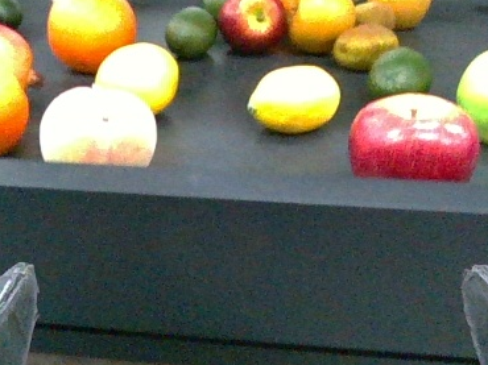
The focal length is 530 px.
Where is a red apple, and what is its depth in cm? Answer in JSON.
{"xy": [409, 135], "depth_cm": 33.6}
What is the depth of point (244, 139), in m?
0.46
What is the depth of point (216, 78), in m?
0.58
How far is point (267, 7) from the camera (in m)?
0.63
